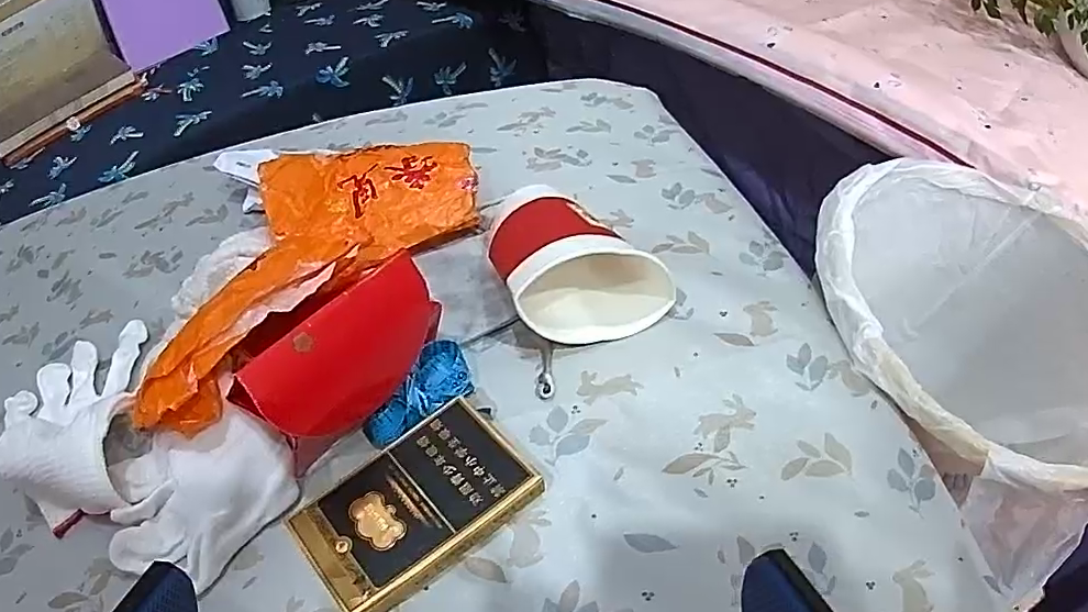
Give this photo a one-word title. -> Clutter
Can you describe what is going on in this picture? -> Several loose items are piled on a surface covered with a pale cloth with a leaf and rabbit pattern, including an orange wrapper, a red folded carton, a red and white paper cup on its side and a black and gold box. White gloves and a crumpled blue item lie among them. A bin with a whitish liner stands to the right, and a dark blue fabric with a palm tree pattern is behind.
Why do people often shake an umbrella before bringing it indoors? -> To get rainwater off
From where this photo was taken, how far away is the dark cigarette box located at (415,521)? -> 10.0 inches
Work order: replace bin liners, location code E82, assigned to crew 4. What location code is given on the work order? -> The location code is E82.
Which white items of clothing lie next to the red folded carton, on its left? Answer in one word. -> Gloves
